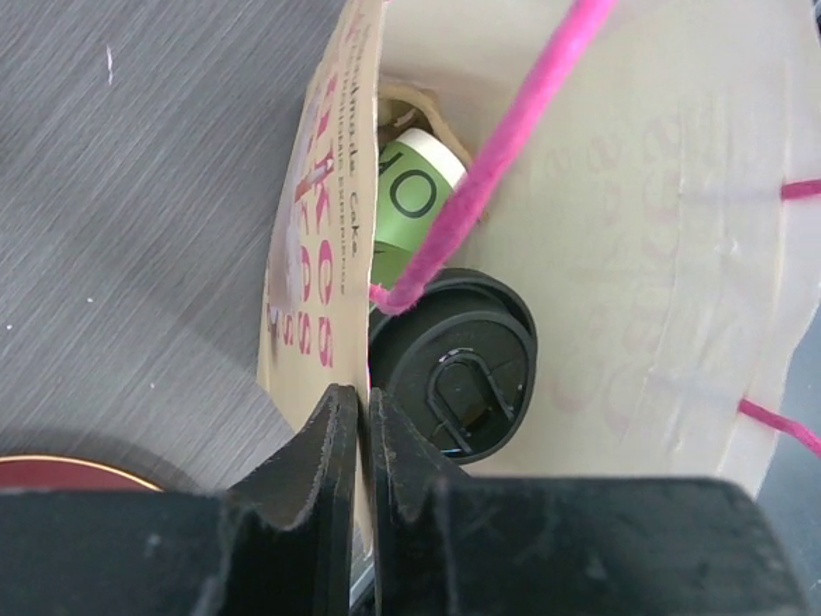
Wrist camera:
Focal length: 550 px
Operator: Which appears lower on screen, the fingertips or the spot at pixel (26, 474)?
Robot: the spot at pixel (26, 474)
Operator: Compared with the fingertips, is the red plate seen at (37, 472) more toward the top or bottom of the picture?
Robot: bottom
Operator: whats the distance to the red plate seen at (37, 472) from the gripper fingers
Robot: 32.3 cm
